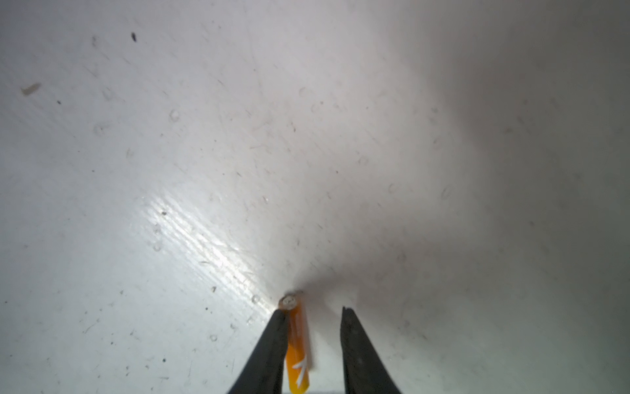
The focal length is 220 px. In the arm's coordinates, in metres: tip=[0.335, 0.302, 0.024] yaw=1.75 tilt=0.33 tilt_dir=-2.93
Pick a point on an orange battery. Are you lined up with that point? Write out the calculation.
Orange battery: at (296, 333)
Going straight down, the gripper lands at: (311, 301)
Error right in the image ≈ -0.008 m
Error up in the image ≈ -0.010 m
Image right, in the arm's axes = (cos(yaw), sin(yaw)) = (cos(1.75), sin(1.75)) = (-0.178, 0.984)
Image up, in the arm's axes = (-sin(yaw), cos(yaw)) = (-0.984, -0.178)
Move = error right × image right + error up × image up = -0.008 × (-0.178, 0.984) + (-0.010) × (-0.984, -0.178) = (0.011, -0.006) m
New position = tip + move = (0.335, 0.302) + (0.011, -0.006) = (0.346, 0.296) m
Length of the move = √(0.011² + (-0.006)²) = 0.013 m
Lined up (within 0.02 m)? 0.013 < 0.02, so yes
